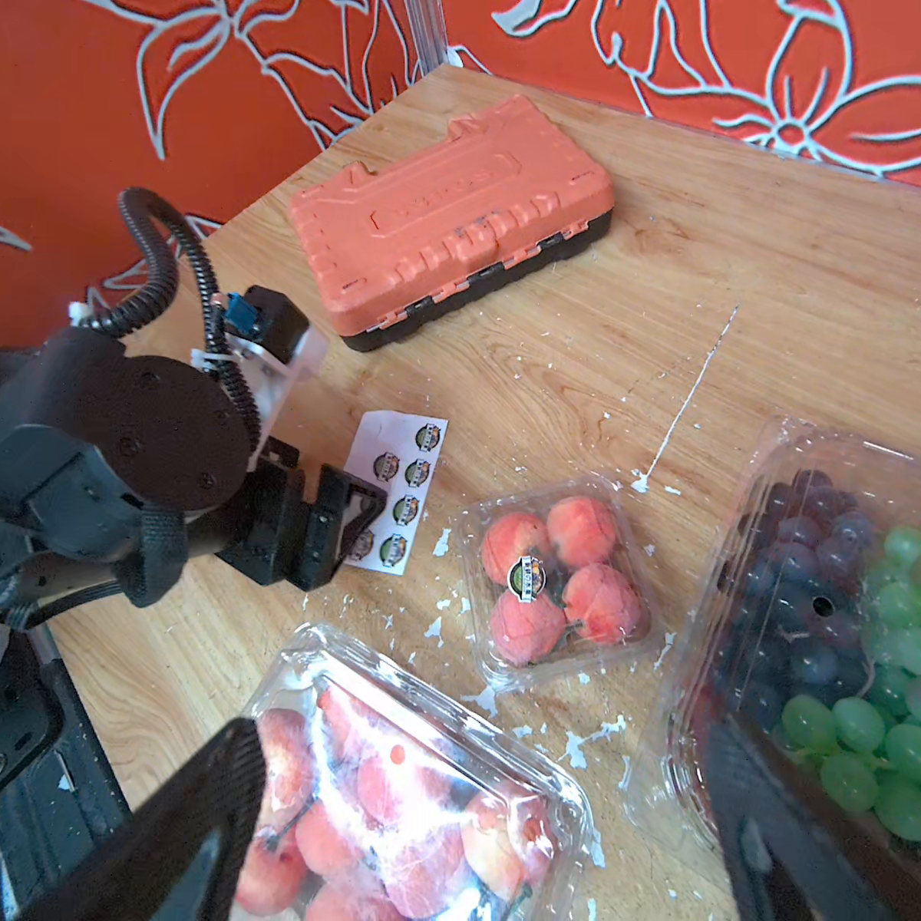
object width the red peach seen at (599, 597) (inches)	1.3
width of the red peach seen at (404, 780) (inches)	1.5
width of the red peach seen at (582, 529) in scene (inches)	1.6
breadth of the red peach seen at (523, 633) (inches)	1.6
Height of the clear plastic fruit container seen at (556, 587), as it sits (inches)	1.7
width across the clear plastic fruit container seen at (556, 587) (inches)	4.3
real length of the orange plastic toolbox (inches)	10.3
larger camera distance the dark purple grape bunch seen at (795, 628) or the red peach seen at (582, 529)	red peach
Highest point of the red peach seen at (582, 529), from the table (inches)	1.6
